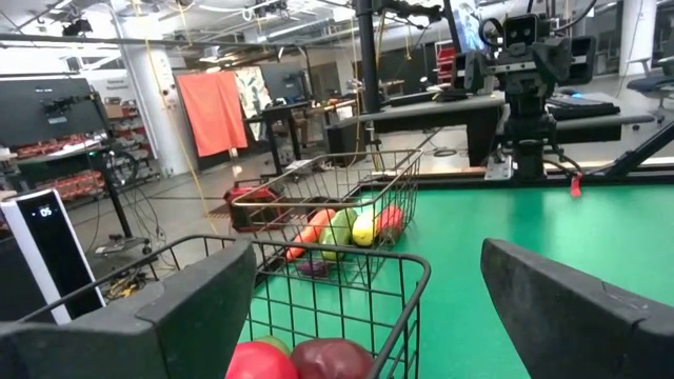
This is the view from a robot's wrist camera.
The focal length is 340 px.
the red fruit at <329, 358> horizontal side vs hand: Left.
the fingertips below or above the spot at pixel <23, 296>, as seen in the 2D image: Above.
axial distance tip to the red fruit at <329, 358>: 9.8cm.
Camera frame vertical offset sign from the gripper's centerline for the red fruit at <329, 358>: Down.
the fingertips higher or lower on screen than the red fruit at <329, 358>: Higher.
